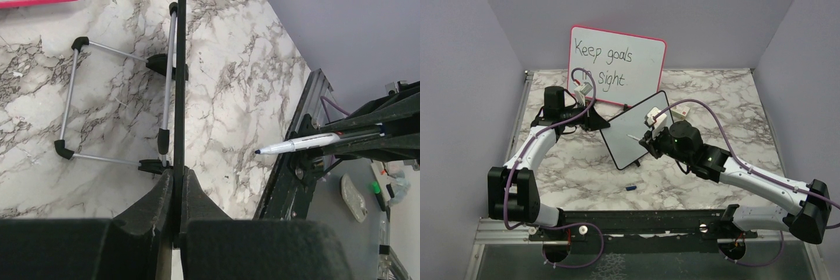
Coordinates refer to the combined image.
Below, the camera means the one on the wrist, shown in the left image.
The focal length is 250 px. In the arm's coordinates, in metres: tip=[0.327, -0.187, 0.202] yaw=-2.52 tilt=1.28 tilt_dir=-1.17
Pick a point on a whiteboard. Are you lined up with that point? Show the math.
Whiteboard: at (179, 87)
Where the gripper would land if lowered vertically: (89, 202)
Error right in the image ≈ -0.012 m (measured in the arm's xy plane; from this camera angle, the point appears right of the landing spot)
Error up in the image ≈ 0.047 m
Image right, in the arm's axes = (cos(yaw), sin(yaw)) = (cos(-2.52), sin(-2.52)) = (-0.813, -0.582)
Image up, in the arm's axes = (-sin(yaw), cos(yaw)) = (0.582, -0.813)
Move = error right × image right + error up × image up = -0.012 × (-0.813, -0.582) + 0.047 × (0.582, -0.813) = (0.037, -0.031) m
Goal = tip + move = (0.327, -0.187) + (0.037, -0.031) = (0.364, -0.218) m
Distance to move = √(0.037² + (-0.031)²) = 0.048 m
Lined up (within 0.02 m)? 0.048 ≥ 0.02, so no
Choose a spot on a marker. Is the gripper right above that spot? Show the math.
Marker: at (298, 144)
Where the gripper would land if lowered vertically: (89, 202)
Error right in the image ≈ 0.099 m
Error up in the image ≈ 0.034 m
Image right, in the arm's axes = (cos(yaw), sin(yaw)) = (cos(-2.52), sin(-2.52)) = (-0.813, -0.582)
Image up, in the arm's axes = (-sin(yaw), cos(yaw)) = (0.582, -0.813)
Move = error right × image right + error up × image up = 0.099 × (-0.813, -0.582) + 0.034 × (0.582, -0.813) = (-0.061, -0.085) m
Goal = tip + move = (0.327, -0.187) + (-0.061, -0.085) = (0.266, -0.272) m
Distance to move = √((-0.061)² + (-0.085)²) = 0.105 m
Lined up (within 0.02 m)? 0.105 ≥ 0.02, so no
